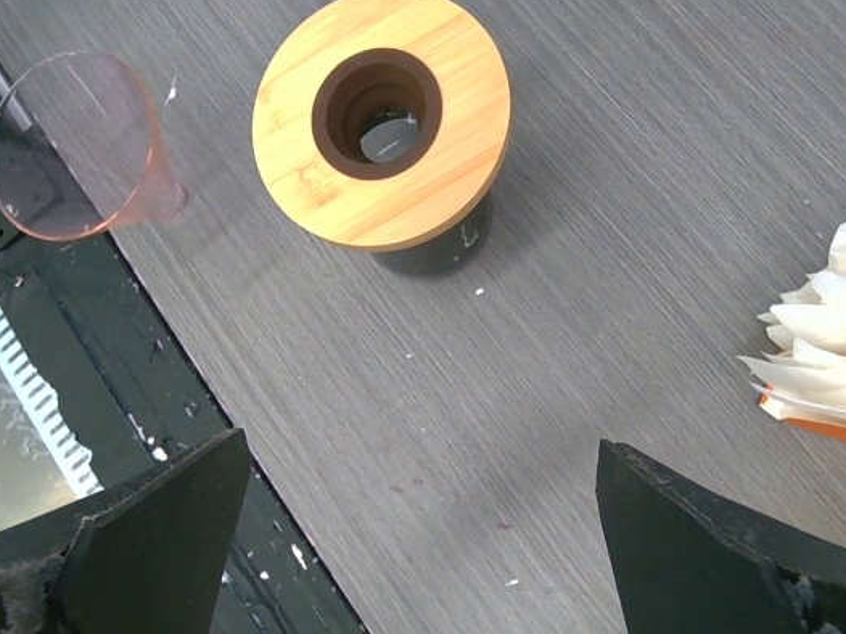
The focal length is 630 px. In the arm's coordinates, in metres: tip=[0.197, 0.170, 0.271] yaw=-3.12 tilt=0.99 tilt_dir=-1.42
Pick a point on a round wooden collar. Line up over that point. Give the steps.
Round wooden collar: pixel (383, 50)
Going straight down, the gripper lands at: (502, 447)
Error right in the image ≈ -0.041 m
Error up in the image ≈ 0.177 m
Image right, in the arm's axes = (cos(yaw), sin(yaw)) = (cos(-3.12), sin(-3.12)) = (-1.000, -0.022)
Image up, in the arm's axes = (-sin(yaw), cos(yaw)) = (0.022, -1.000)
Move = error right * image right + error up * image up = -0.041 * (-1.000, -0.022) + 0.177 * (0.022, -1.000) = (0.045, -0.176) m
New position = tip + move = (0.197, 0.170) + (0.045, -0.176) = (0.242, -0.006) m
Distance to move = sqrt(0.045^2 + (-0.176)^2) = 0.182 m
Already lined up (within 0.02 m)? 0.182 >= 0.02, so no
